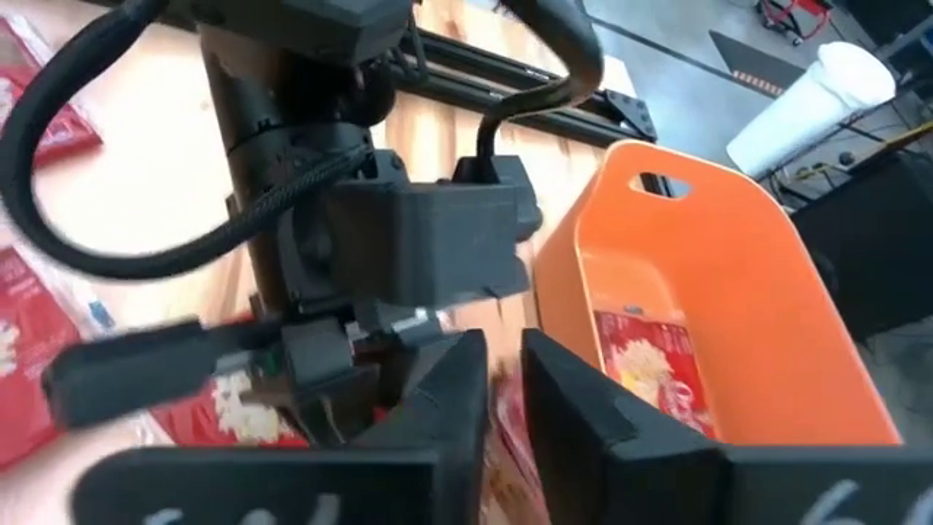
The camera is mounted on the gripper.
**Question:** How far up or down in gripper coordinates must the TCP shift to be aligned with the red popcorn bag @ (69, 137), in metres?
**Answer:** Go 0.029 metres up.

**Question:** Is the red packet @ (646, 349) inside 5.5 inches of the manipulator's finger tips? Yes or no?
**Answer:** no

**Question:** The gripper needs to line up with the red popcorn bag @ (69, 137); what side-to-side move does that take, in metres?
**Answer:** My estimate is 0.249 metres to the left.

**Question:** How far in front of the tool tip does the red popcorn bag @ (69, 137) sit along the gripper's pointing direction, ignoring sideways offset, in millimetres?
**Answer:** Something like 194 millimetres.

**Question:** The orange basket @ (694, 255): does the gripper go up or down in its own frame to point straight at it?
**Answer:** It's down.

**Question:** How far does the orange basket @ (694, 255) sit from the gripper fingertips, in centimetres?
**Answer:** 36.9 centimetres away.

